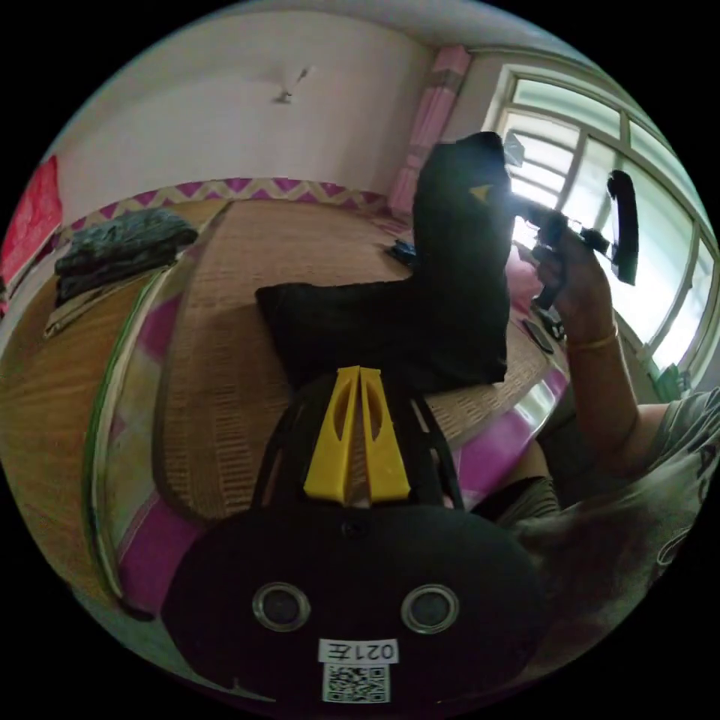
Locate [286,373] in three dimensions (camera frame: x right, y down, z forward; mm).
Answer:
(-131, 10, 345)

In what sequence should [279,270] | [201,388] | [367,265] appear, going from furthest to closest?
1. [367,265]
2. [279,270]
3. [201,388]

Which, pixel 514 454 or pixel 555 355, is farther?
pixel 555 355

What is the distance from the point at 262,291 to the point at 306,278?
0.17 meters

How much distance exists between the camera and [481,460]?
0.34 m

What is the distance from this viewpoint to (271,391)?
31.5 centimetres

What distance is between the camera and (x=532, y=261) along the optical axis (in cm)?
121.7

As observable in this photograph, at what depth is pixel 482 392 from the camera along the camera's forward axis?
1.486ft

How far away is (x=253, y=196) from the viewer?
1.57 m

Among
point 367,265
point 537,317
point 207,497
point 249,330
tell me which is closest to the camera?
point 207,497

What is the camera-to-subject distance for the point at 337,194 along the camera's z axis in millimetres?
1948

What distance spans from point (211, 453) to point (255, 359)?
0.18m

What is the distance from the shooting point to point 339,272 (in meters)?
0.67

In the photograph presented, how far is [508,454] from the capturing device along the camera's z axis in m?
0.36

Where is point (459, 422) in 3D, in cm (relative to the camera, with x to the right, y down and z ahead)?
(18.2, 10.5, 37.6)

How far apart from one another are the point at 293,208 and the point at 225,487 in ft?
6.22

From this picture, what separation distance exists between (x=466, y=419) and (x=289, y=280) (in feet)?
1.87

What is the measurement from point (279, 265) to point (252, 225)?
576 mm

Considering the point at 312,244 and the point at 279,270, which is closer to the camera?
the point at 279,270

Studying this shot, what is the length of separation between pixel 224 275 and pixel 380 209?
2567 millimetres

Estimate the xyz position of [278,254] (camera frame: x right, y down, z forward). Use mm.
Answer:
(-306, -403, 663)

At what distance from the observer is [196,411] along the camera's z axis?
250 millimetres

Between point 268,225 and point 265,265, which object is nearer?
point 265,265
